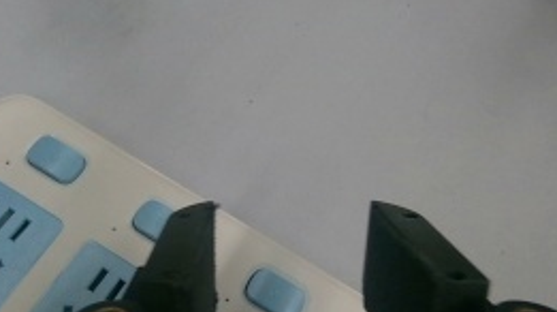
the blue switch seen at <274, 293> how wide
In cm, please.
approx. 1 cm
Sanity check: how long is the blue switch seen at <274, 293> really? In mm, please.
approx. 19 mm
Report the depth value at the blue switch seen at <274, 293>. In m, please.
approx. 0.15 m
